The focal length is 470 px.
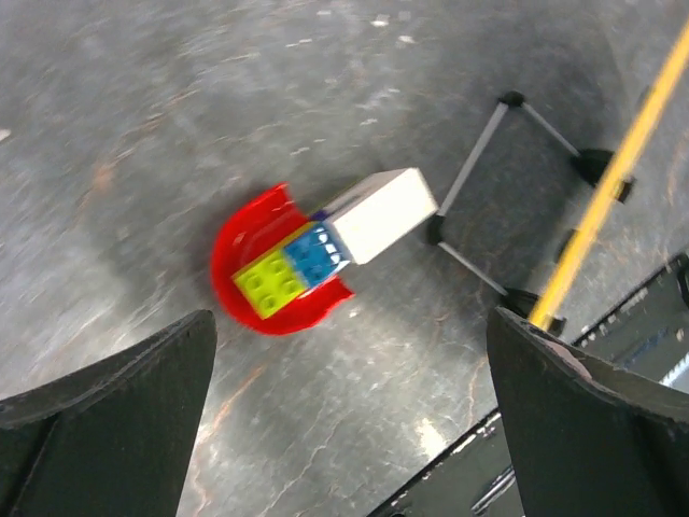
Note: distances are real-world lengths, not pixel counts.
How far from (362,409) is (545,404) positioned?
29.7 centimetres

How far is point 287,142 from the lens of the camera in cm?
33.9

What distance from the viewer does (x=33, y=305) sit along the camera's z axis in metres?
0.287

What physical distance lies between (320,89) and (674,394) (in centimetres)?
31.3

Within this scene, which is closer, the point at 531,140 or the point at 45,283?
the point at 45,283

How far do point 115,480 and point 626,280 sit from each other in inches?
21.00

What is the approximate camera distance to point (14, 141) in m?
0.276

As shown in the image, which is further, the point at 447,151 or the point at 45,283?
the point at 447,151

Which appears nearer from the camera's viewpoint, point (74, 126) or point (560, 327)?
point (74, 126)

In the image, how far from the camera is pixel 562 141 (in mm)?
433

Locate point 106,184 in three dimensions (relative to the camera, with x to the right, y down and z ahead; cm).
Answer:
(-15.1, -4.7, 29.7)

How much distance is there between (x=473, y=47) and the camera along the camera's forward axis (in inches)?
15.47

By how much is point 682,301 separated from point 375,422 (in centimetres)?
40.6

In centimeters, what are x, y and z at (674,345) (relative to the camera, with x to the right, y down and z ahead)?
(38.6, 10.1, 53.1)

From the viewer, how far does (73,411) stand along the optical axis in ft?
0.249

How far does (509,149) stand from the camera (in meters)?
0.417

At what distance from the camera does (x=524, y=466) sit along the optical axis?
113mm

